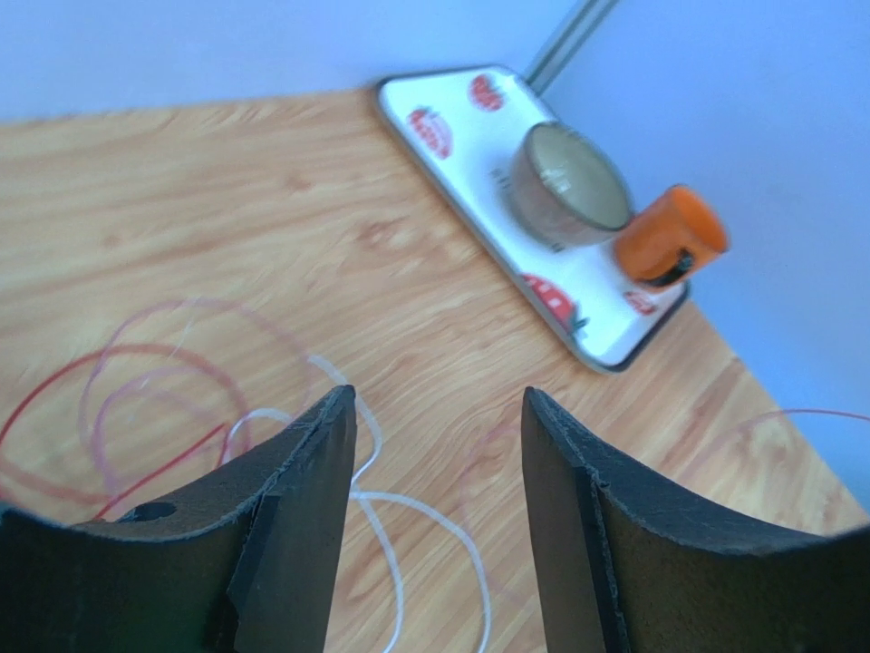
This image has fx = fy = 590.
Find the depth of the bowl near (570, 183). Answer in centimeters. Reply in plain English. The camera is separated from the bowl near (570, 183) by 54.7 centimeters.
Measure the sideways offset of the bowl near (570, 183) from the jaws. Answer in centimeters. Reply in plain English. The side-to-side move that centers the gripper on the bowl near (570, 183) is 11.8 centimeters to the right.
